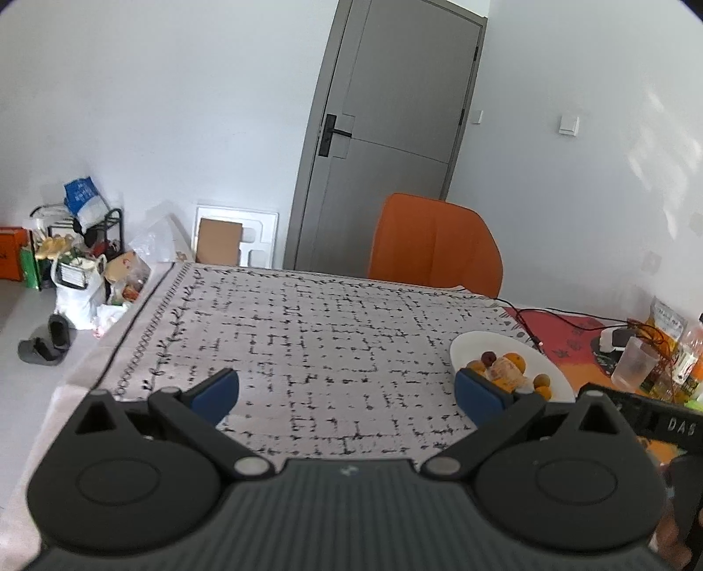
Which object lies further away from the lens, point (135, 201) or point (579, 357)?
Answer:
point (135, 201)
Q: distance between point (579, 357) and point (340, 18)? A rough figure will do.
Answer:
185 cm
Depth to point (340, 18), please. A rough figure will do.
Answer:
129 cm
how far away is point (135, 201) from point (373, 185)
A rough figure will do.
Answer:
139 cm
